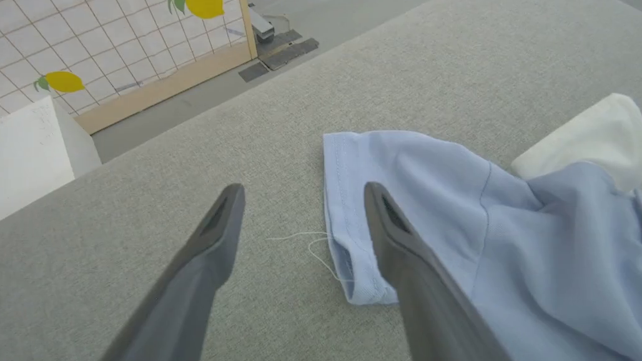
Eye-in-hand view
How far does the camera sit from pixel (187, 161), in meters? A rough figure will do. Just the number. 0.25
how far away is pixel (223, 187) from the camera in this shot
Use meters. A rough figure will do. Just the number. 0.23
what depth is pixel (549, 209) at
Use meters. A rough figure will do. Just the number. 0.20
